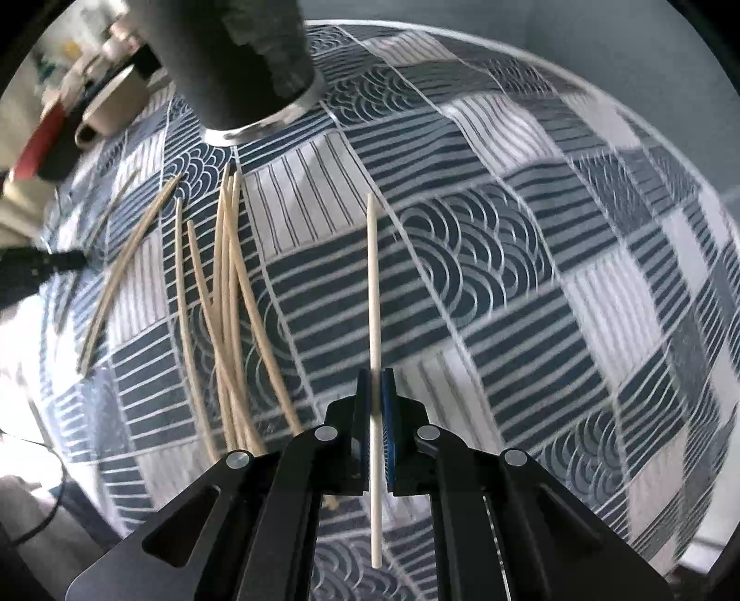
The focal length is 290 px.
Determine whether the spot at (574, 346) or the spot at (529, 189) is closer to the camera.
Looks like the spot at (574, 346).
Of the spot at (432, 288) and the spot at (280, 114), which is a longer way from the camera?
My answer is the spot at (280, 114).
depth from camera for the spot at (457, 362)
The depth is 12.8cm.
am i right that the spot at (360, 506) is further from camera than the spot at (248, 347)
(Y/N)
N.
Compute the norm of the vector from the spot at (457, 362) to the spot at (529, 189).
About 11.8cm apart.
